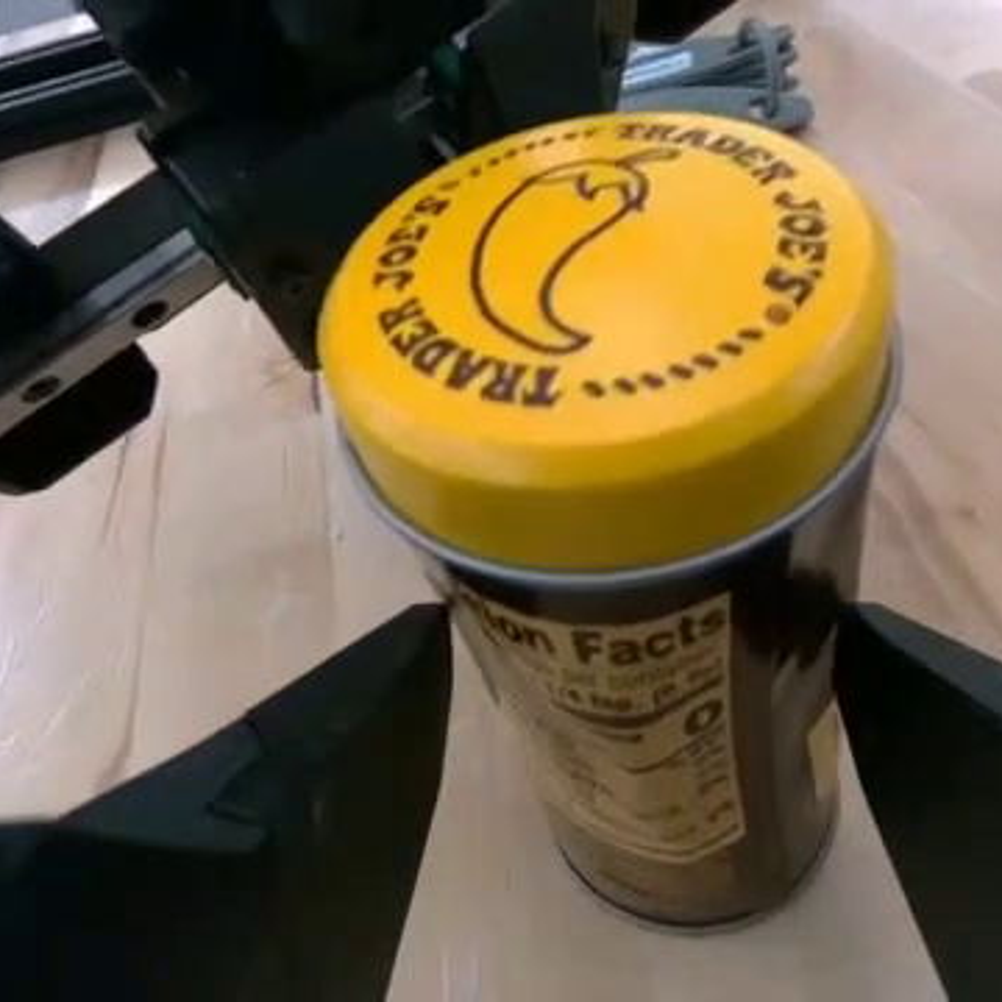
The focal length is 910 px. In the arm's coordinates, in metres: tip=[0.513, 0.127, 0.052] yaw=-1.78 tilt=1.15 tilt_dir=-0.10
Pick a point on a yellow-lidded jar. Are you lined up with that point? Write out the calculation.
Yellow-lidded jar: pixel (610, 304)
Where the gripper would land if it went straight down: (656, 656)
Gap right in the image ≈ 0.004 m
Gap up in the image ≈ -0.004 m
Image right, in the arm's axes = (cos(yaw), sin(yaw)) = (cos(-1.78), sin(-1.78)) = (-0.208, -0.978)
Image up, in the arm's axes = (-sin(yaw), cos(yaw)) = (0.978, -0.208)
Move = gap right × image right + gap up × image up = 0.004 × (-0.208, -0.978) + (-0.004) × (0.978, -0.208) = (-0.005, -0.003) m
Target = tip + move = (0.513, 0.127) + (-0.005, -0.003) = (0.508, 0.124) m
Length of the move = √((-0.005)² + (-0.003)²) = 0.006 m
Lined up (within 0.02 m)? 0.006 < 0.02, so yes
